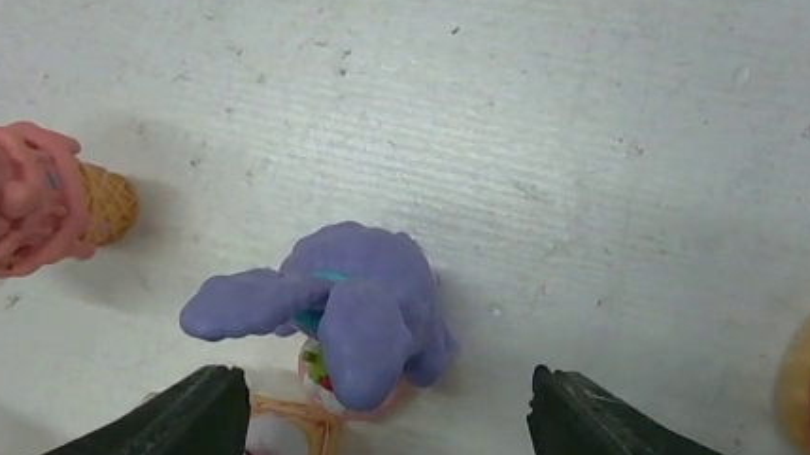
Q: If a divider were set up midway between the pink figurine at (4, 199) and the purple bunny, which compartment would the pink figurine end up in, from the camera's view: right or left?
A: Left.
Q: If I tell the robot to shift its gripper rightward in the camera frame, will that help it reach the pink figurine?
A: No.
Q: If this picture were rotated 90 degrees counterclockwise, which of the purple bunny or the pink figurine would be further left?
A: The pink figurine.
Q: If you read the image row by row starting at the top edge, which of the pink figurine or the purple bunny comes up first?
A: The pink figurine.
